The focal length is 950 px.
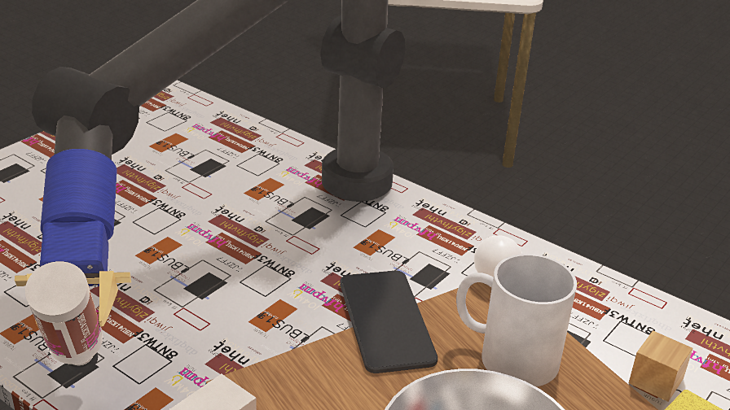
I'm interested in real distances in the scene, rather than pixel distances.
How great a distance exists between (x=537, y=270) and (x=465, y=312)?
8.7cm

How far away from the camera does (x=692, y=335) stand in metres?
1.053

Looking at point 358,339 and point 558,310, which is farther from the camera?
point 358,339

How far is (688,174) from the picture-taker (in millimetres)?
2533

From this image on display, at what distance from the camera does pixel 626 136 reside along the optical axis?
8.844 feet

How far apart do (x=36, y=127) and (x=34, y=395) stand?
179.4 centimetres

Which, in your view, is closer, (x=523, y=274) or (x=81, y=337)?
(x=81, y=337)

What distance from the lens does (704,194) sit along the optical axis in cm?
245.3

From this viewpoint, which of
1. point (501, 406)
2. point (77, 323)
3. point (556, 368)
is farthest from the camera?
point (556, 368)

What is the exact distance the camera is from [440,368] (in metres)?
0.986

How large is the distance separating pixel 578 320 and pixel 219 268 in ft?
1.364

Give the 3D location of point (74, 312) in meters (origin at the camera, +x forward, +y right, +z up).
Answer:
(0.794, -0.242, -0.090)

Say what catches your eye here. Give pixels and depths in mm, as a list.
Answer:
- phone [387,322]: 1032 mm
- cube [660,365]: 950 mm
- mug [521,323]: 926 mm
- bottle [65,314]: 787 mm

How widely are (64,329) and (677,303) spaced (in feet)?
2.238

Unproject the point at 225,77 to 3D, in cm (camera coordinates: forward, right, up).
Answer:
(289.3, -42.5, 38.8)

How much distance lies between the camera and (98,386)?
3.104ft

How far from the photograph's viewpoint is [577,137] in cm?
267.5

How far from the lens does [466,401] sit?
918 millimetres
